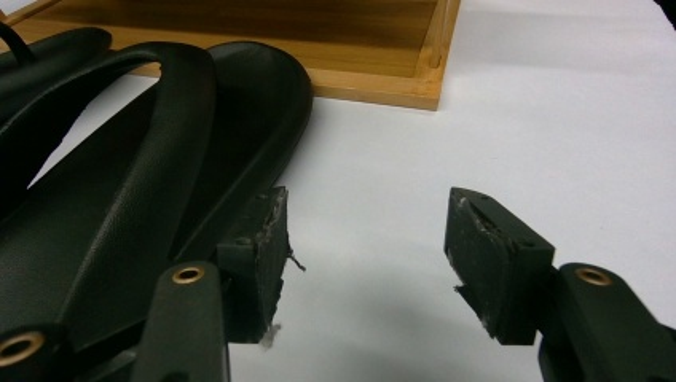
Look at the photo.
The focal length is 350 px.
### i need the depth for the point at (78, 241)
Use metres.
About 0.149 m

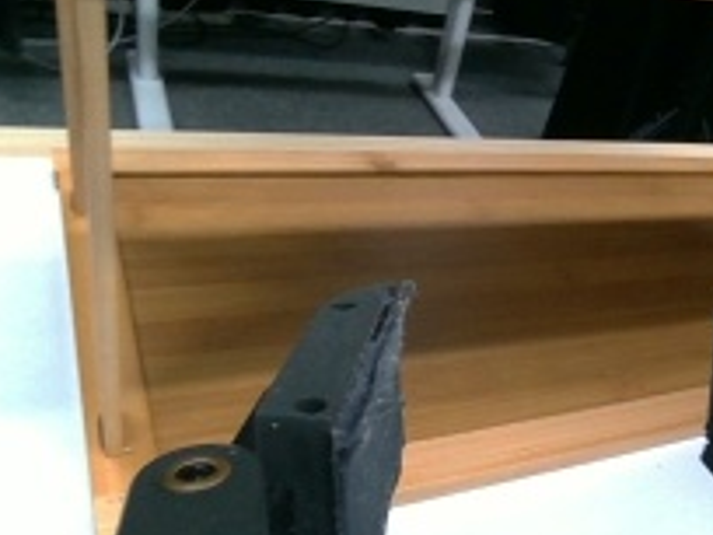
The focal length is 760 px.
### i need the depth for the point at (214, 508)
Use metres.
About 0.066 m

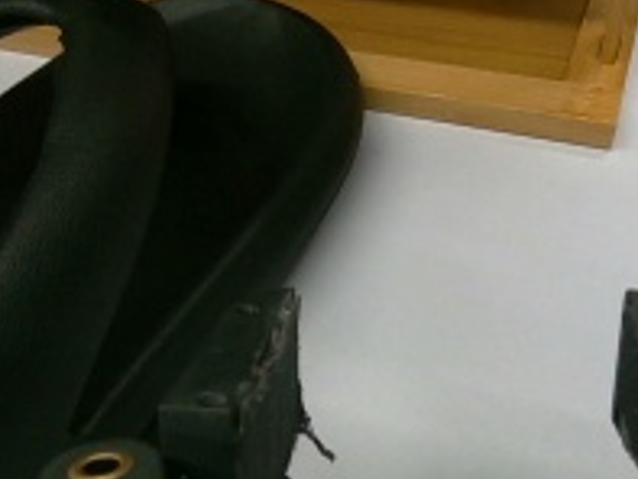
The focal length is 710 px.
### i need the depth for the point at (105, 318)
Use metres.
About 0.145 m

